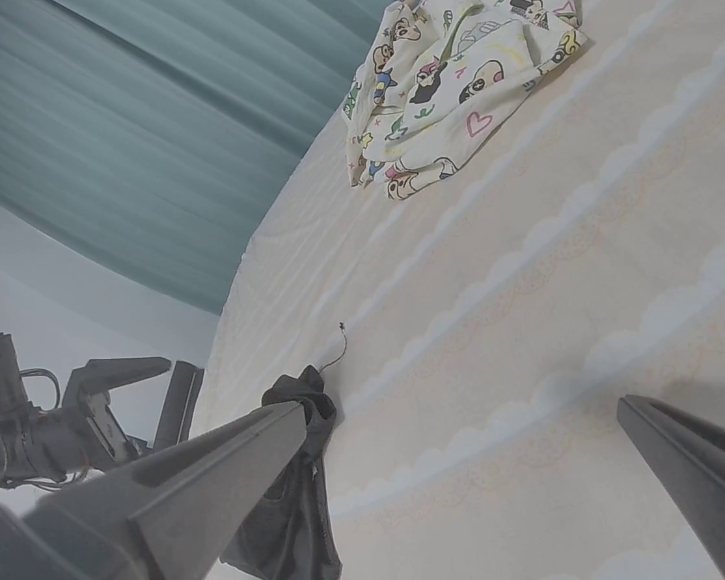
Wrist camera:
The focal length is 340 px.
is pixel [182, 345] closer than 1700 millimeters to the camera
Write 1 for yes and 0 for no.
0

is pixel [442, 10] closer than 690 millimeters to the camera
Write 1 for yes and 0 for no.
1

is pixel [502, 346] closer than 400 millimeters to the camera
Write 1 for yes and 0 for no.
1

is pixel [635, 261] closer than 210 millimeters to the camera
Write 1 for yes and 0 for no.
1

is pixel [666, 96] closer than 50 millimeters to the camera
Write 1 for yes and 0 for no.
0

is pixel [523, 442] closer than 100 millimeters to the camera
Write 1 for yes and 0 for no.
0

